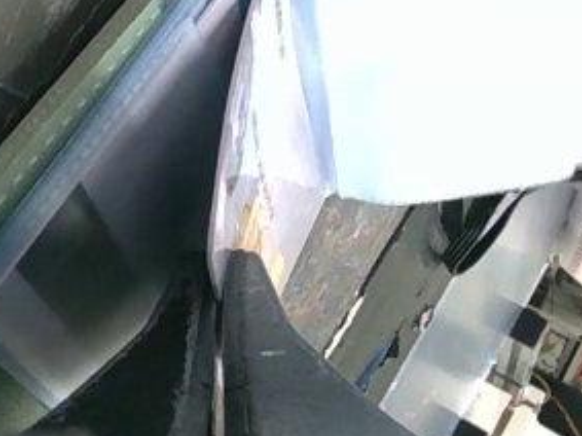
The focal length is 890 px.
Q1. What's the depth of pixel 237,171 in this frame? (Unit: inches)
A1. 5.6 in.

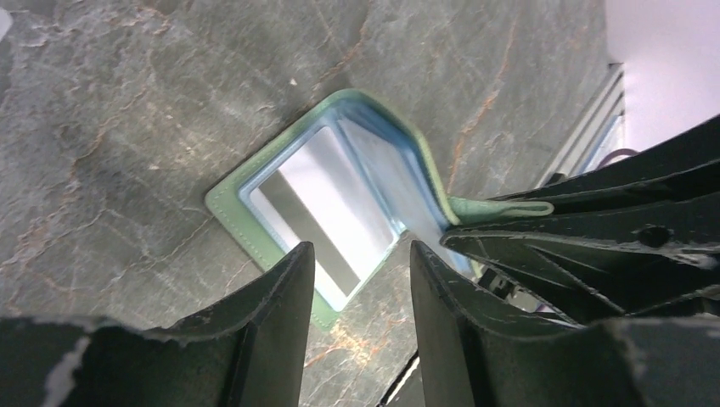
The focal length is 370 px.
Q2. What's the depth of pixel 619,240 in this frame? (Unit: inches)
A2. 5.1 in.

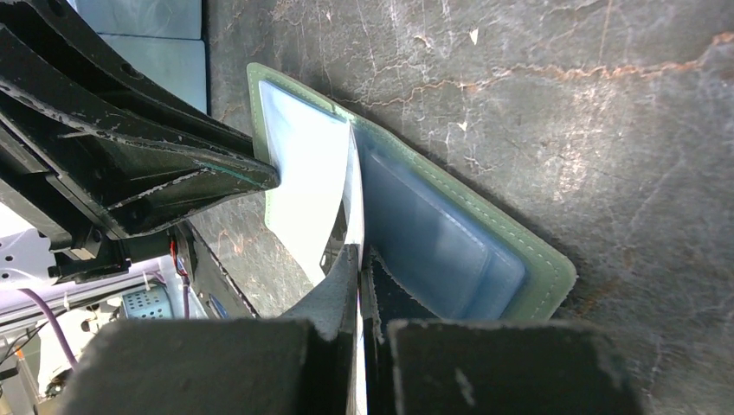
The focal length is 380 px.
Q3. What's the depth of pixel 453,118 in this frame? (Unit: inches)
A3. 4.4 in.

